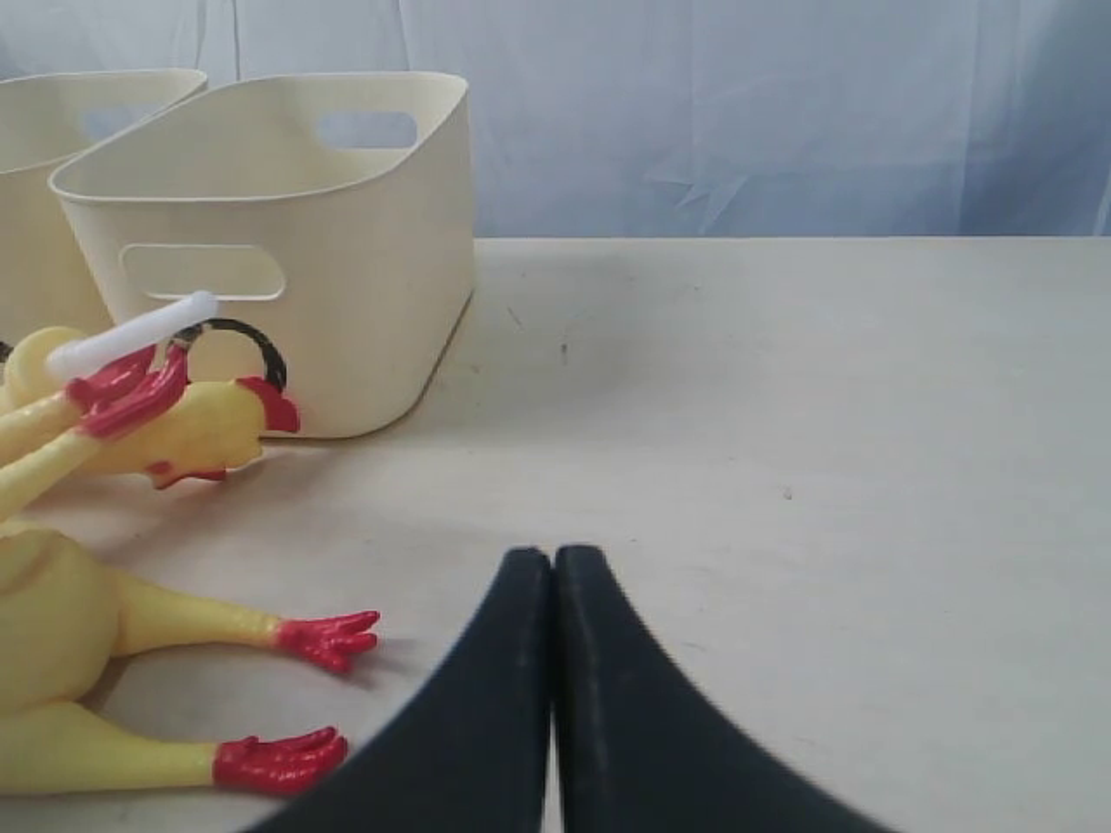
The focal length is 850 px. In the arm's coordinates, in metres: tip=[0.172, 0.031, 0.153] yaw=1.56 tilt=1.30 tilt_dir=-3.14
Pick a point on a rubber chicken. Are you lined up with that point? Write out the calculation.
Rubber chicken: pixel (75, 615)
Going straight down, the gripper lands: below the picture
Offset right in the picture ≈ -0.174 m
Offset up in the picture ≈ 0.123 m
Picture right, in the arm's axes = (cos(yaw), sin(yaw)) = (cos(1.56), sin(1.56)) = (0.011, 1.000)
Picture up, in the arm's axes = (-sin(yaw), cos(yaw)) = (-1.000, 0.011)
Move = offset right × picture right + offset up × picture up = -0.174 × (0.011, 1.000) + 0.123 × (-1.000, 0.011) = (-0.125, -0.173) m
Target = tip + move = (0.172, 0.031) + (-0.125, -0.173) = (0.047, -0.142) m
Distance to move = √((-0.125)² + (-0.173)²) = 0.213 m
Lined up (within 0.02 m)? 0.213 ≥ 0.02, so no
